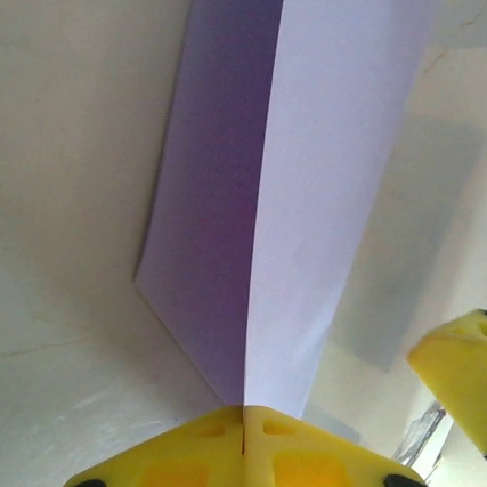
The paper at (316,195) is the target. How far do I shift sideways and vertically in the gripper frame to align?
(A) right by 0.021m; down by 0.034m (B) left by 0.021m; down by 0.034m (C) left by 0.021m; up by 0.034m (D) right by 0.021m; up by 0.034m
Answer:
(D)
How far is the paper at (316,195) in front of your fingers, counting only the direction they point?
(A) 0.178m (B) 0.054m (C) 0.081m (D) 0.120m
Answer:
(B)
